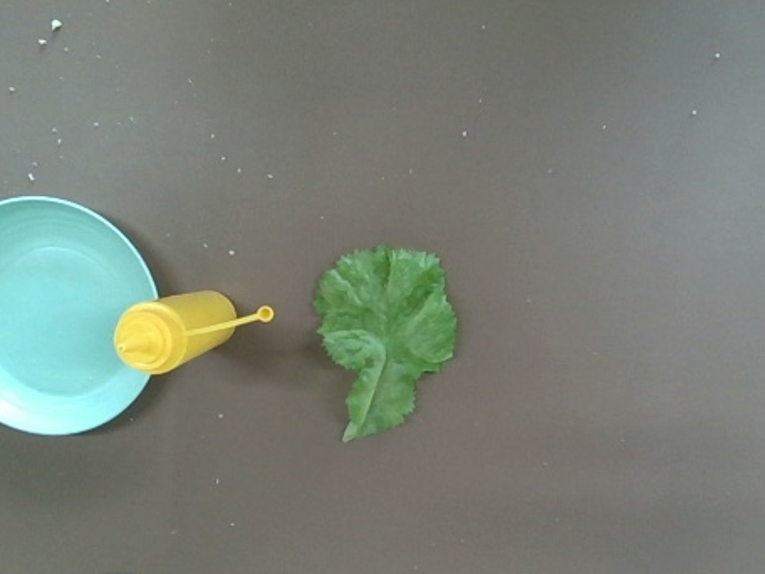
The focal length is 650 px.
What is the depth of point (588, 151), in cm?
53.0
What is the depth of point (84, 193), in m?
0.543
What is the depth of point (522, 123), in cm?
52.7
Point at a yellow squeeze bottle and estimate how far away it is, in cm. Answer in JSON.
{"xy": [160, 334], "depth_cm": 40.6}
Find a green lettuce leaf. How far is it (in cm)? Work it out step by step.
Location: (388, 329)
Opposite edges: (370, 249), (407, 414)
Apparent size = √((407 - 370)² + (414 - 249)²) = 169 px
Actual size ≈ 14.4 cm
Depth = focal length × actual size / apparent size = 650 × 14.4 / 169 = 55.4 cm
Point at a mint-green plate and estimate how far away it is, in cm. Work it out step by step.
Location: (32, 284)
Opposite edges: (25, 430), (52, 198)
Apparent size = √((52 - 25)² + (430 - 198)²) = 234 px
Actual size ≈ 19.7 cm
Depth = focal length × actual size / apparent size = 650 × 19.7 / 234 = 54.7 cm
